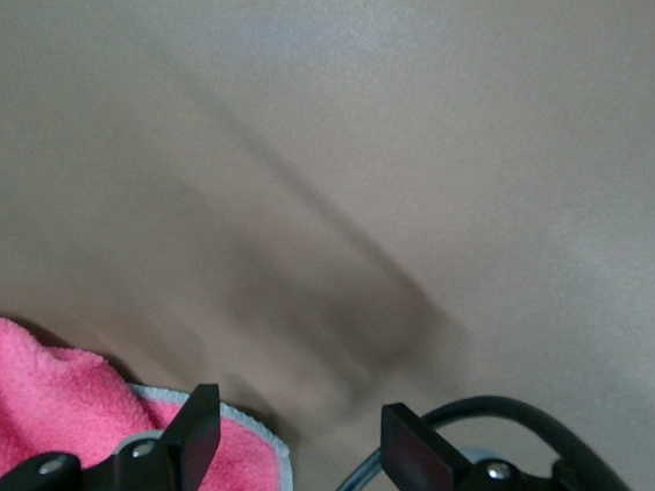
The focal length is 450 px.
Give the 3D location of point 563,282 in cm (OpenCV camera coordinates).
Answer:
(7.8, 1.2, 14.6)

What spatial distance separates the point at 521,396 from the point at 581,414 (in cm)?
2.1

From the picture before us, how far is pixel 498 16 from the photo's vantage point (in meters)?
0.133

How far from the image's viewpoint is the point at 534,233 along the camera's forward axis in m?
0.145

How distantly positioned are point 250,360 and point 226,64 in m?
0.105

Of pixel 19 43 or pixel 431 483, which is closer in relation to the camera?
pixel 431 483

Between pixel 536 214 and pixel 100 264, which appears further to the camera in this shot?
pixel 100 264

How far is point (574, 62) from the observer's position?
0.133 m

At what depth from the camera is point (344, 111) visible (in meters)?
0.146

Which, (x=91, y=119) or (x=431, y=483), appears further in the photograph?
(x=91, y=119)

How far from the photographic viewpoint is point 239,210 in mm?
158

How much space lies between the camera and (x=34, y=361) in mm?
166

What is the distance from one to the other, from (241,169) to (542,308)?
11.2 cm

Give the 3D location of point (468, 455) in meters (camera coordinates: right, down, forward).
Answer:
(0.051, 0.077, 0.163)

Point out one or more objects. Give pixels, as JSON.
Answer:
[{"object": "black cable", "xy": [485, 406]}]

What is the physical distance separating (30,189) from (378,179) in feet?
0.423

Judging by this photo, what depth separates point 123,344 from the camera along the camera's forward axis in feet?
0.579

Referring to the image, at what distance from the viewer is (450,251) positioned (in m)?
0.150
